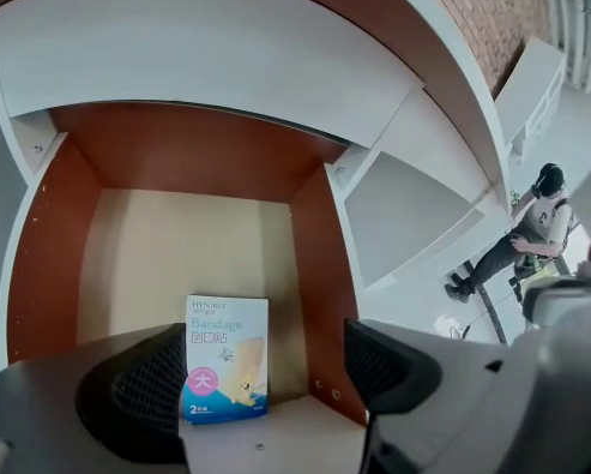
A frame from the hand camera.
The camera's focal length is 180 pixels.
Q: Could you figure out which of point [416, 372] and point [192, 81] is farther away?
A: Point [192, 81].
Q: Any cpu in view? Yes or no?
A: No.
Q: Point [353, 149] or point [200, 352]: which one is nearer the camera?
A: Point [200, 352].
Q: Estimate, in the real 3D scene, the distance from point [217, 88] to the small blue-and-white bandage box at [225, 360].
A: About 23.0 centimeters.
